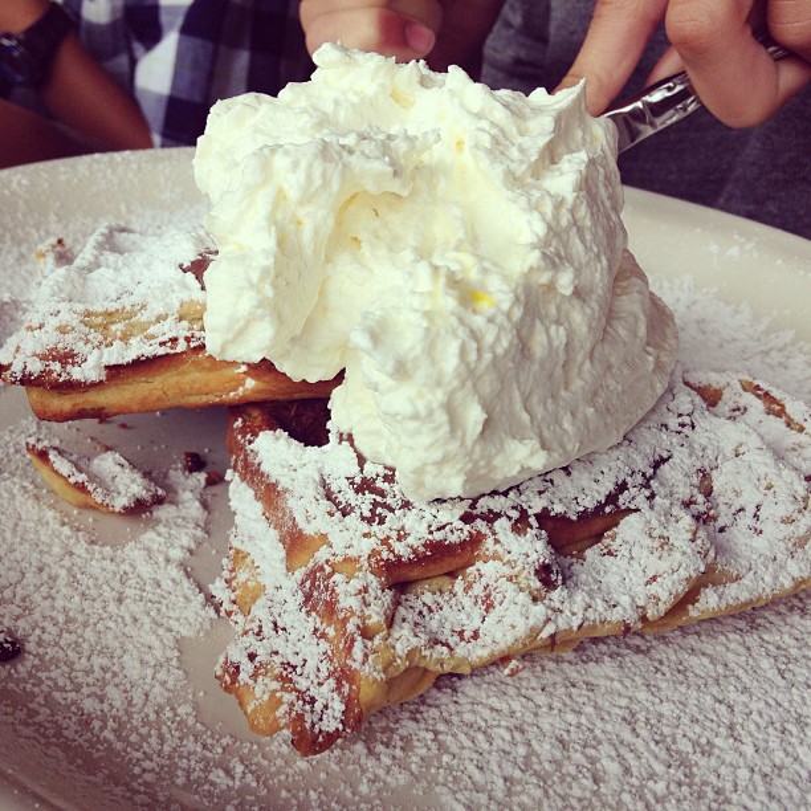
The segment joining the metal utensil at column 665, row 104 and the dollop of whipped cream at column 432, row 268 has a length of 15cm.
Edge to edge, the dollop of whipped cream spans 8cm.
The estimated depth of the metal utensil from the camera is 38cm.
